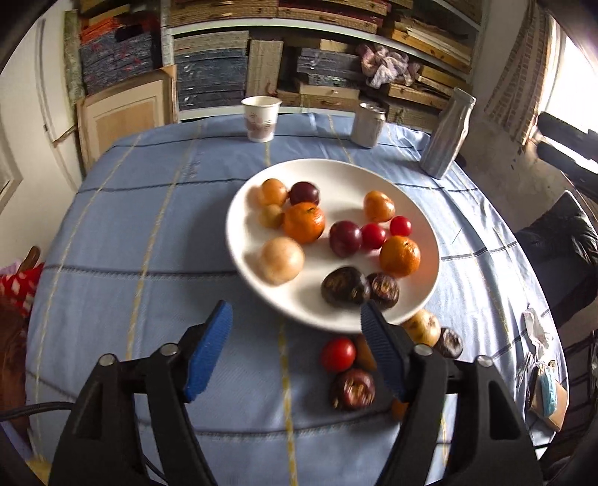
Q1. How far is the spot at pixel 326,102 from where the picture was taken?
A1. Roughly 111.6 centimetres

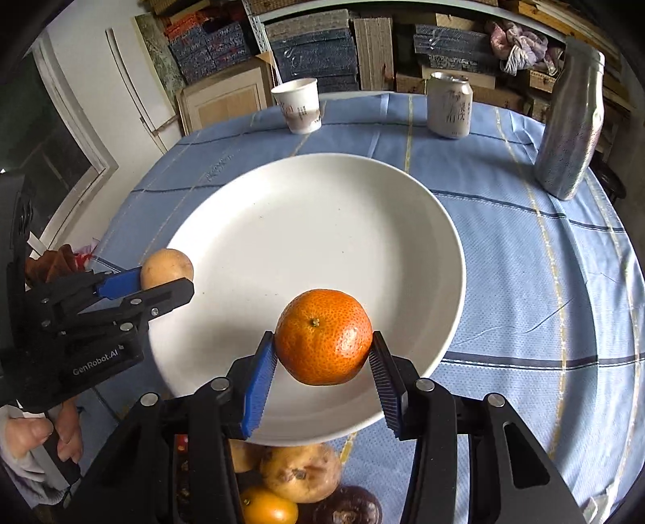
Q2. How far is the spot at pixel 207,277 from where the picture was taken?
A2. Roughly 21.5 centimetres

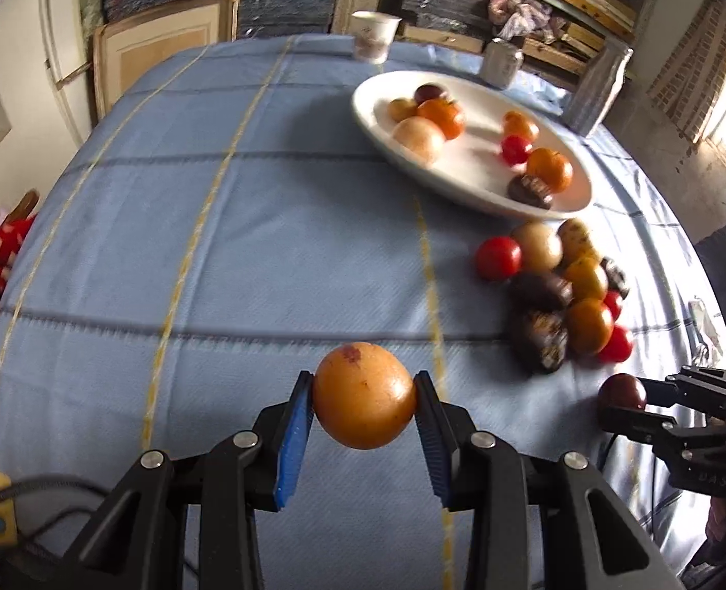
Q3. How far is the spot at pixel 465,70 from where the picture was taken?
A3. Roughly 46.4 centimetres

